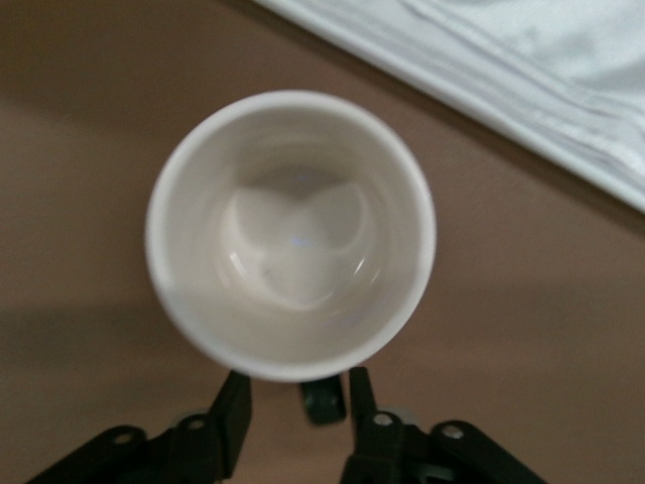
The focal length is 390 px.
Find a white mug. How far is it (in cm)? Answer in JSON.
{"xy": [292, 232], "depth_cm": 19.2}
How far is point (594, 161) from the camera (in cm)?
20.3
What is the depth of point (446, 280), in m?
0.207
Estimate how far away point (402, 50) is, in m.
0.200
